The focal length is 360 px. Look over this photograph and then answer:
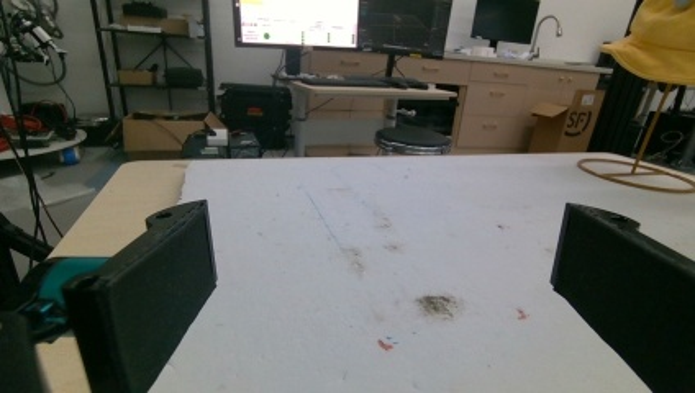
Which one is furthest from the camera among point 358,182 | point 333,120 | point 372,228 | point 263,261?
point 333,120

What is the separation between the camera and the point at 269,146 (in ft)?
8.627

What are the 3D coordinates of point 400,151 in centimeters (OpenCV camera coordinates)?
(21.0, -17.9, 141.1)

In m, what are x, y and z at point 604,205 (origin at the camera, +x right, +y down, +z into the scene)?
(0.335, 0.011, 0.462)

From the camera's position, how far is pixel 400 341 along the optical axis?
212 millimetres

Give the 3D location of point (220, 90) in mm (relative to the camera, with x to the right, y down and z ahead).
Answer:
(-1020, -850, 2844)

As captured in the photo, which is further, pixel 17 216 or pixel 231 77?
pixel 231 77

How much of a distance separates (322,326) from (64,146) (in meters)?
2.589

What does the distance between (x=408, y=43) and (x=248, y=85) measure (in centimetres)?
121.3

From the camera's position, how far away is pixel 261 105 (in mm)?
2527

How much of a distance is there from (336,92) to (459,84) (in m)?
1.612

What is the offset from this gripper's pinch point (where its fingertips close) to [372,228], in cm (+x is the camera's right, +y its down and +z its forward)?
(1.5, 2.4, 23.5)

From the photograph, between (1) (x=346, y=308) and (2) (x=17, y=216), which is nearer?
(1) (x=346, y=308)

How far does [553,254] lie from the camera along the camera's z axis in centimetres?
32.7

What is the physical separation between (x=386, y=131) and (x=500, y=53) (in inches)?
88.07

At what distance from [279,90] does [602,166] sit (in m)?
2.217

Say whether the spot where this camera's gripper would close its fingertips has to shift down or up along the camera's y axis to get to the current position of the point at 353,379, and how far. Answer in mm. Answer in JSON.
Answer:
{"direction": "down", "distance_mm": 88}

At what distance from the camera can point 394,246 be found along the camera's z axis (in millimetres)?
319

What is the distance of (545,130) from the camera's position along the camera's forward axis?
289.6 cm

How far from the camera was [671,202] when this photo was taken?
1.620 ft

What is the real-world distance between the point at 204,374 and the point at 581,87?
3670 millimetres

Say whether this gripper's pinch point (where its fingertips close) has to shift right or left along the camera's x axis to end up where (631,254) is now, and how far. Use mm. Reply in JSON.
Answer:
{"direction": "right", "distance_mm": 50}

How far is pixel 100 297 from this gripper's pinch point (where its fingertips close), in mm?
77

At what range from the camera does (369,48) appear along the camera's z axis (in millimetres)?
1901

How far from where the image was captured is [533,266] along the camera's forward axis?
12.05 inches

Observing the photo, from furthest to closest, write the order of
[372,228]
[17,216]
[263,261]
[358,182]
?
[17,216] → [358,182] → [372,228] → [263,261]
